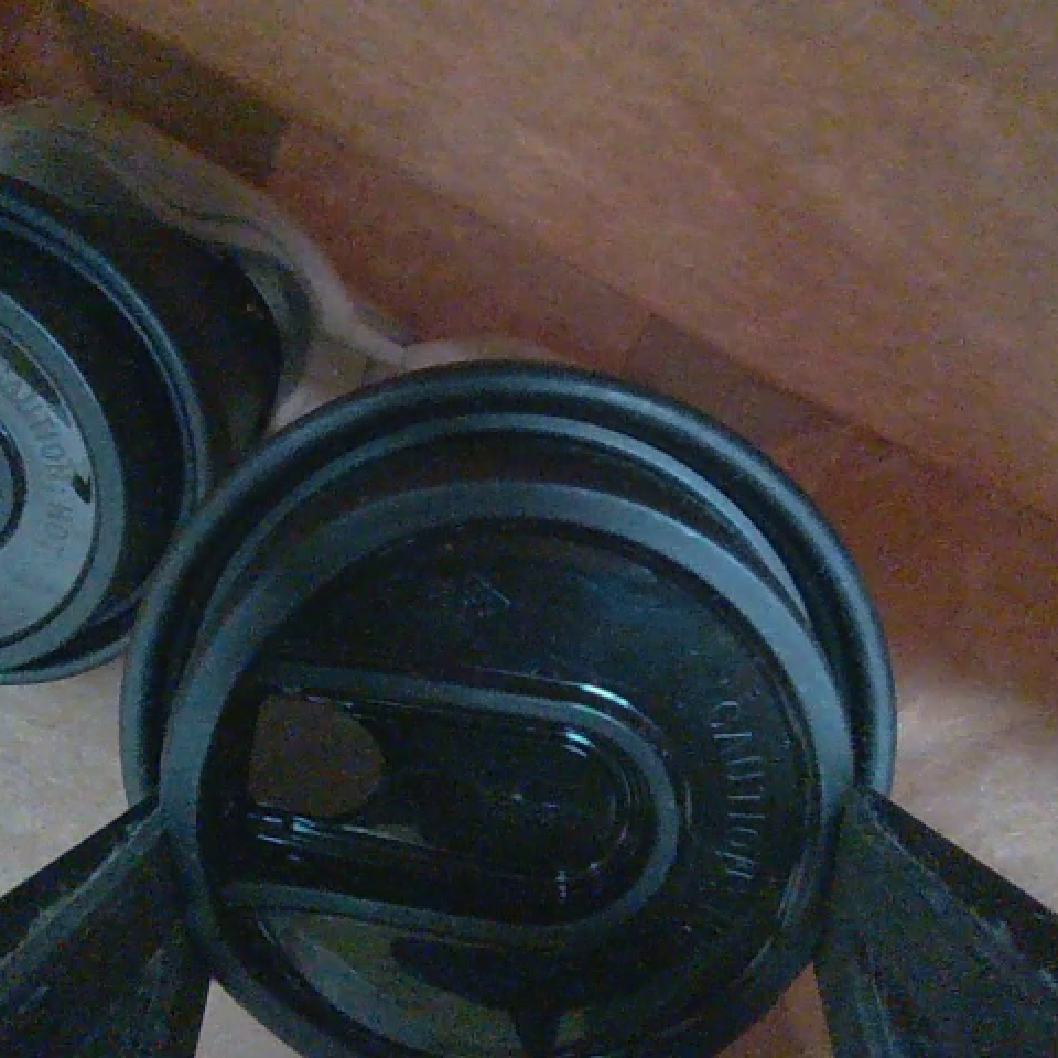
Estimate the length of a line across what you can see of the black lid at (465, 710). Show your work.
Physical size ≈ 8.6 cm
Edge pixels: (124, 710), (891, 710)
Apparent size = 891 − 124 = 767 px
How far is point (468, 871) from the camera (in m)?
0.09
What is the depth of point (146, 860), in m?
0.08
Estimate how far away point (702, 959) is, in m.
0.09
